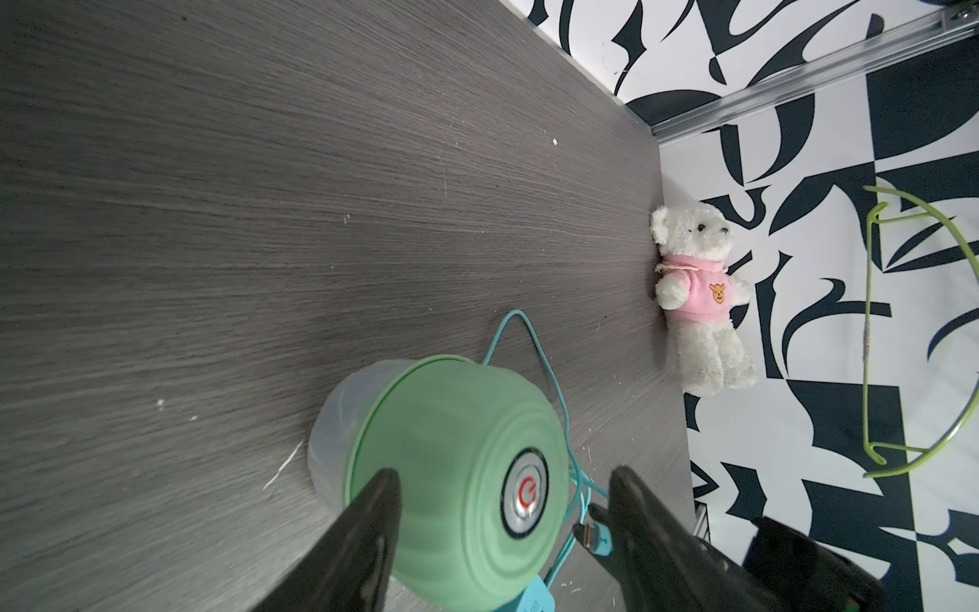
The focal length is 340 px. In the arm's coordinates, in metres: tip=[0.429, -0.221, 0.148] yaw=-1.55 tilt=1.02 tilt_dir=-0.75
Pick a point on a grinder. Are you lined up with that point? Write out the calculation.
Grinder: pixel (455, 455)
Spot straight below the gripper: (444, 470)
Gap right in the image ≈ 0.003 m
Gap up in the image ≈ 0.004 m
Image right, in the arm's axes = (cos(yaw), sin(yaw)) = (cos(-1.55), sin(-1.55)) = (0.021, -1.000)
Image up, in the arm's axes = (-sin(yaw), cos(yaw)) = (1.000, 0.021)
Move = gap right × image right + gap up × image up = 0.003 × (0.021, -1.000) + 0.004 × (1.000, 0.021) = (0.004, -0.003) m
Target = tip + move = (0.429, -0.221) + (0.004, -0.003) = (0.433, -0.224) m
Length of the move = √(0.004² + (-0.003)²) = 0.005 m
Lined up (within 0.02 m)? 0.005 < 0.02, so yes
